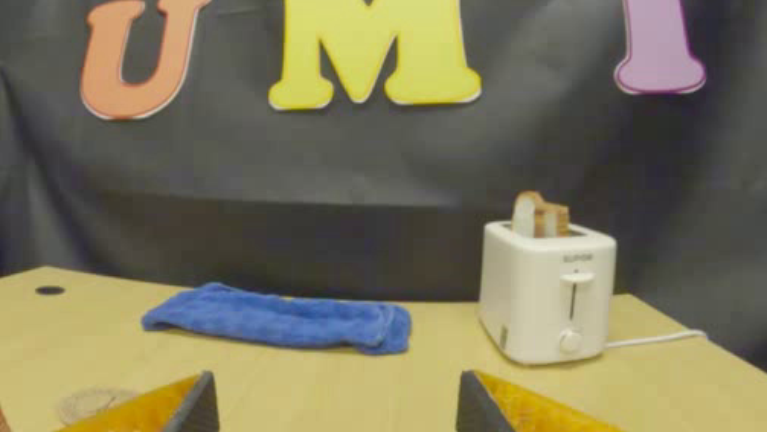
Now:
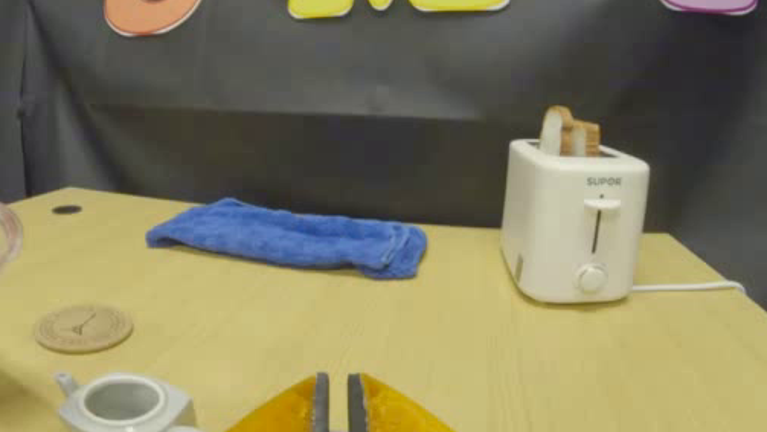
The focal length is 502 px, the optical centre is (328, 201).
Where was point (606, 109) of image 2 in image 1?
[571, 188]
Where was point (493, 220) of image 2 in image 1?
[470, 295]
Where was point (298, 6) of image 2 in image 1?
[278, 98]
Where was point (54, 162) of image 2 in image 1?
[27, 240]
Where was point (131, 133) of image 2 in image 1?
[107, 215]
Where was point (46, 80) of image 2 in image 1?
[20, 155]
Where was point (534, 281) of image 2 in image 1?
[519, 347]
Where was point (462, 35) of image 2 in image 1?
[437, 126]
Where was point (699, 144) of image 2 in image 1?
[655, 212]
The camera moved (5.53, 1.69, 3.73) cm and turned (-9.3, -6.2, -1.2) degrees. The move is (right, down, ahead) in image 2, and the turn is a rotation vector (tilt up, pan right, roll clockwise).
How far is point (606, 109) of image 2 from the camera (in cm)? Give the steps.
In image 1: (571, 188)
Lens distortion: too large to triangulate
Depth by eye ~ 55.8 cm
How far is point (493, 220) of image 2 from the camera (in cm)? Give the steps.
In image 1: (470, 295)
Lens distortion: too large to triangulate
Depth by eye ~ 68.6 cm
